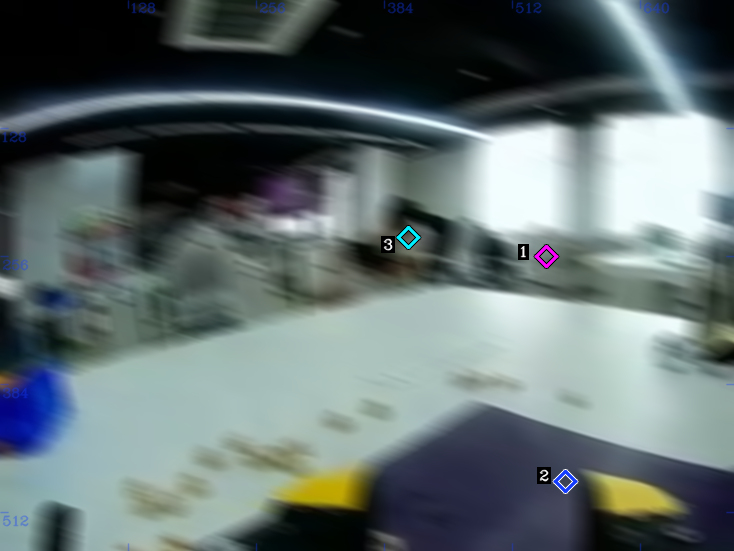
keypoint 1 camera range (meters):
4.61
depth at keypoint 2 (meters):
0.27
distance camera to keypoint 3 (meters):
2.58
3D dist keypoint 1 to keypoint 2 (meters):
4.92
